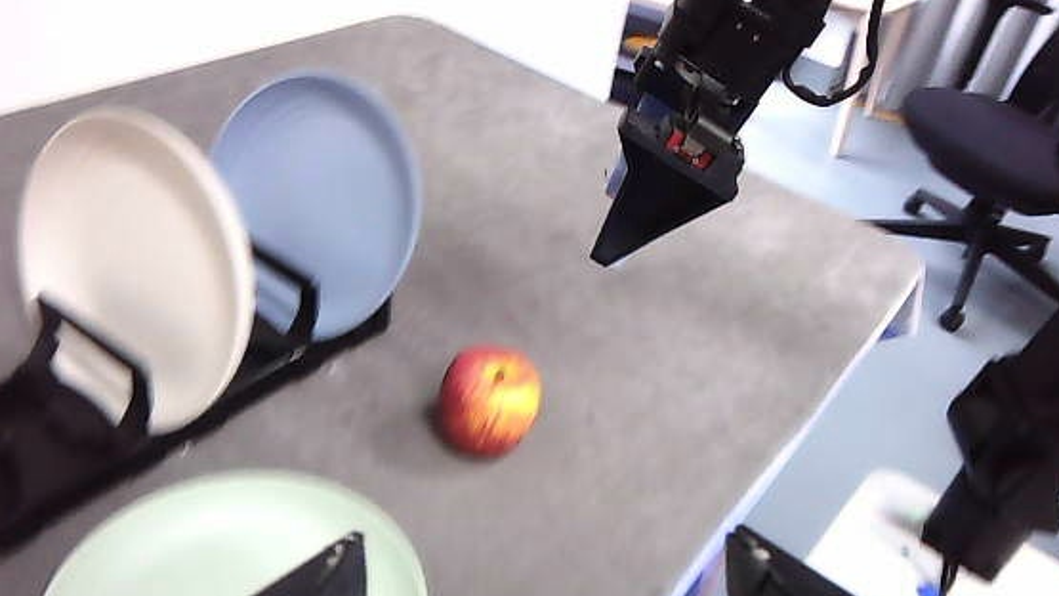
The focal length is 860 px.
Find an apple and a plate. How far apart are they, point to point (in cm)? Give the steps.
Apple: at (489, 386), depth: about 59.3 cm
Plate: at (315, 161), depth: about 66.4 cm
Difference across the image: about 22.0 cm
Depth difference = 66.4 - 59.3 = 7.1 cm
Straight-line distance = sqrt(difference across the image^2 + depth difference^2) = sqrt(22.0^2 + 7.1^2) = 23.1 cm
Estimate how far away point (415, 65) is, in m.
1.08
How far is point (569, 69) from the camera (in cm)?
163.7
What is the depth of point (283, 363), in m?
0.63
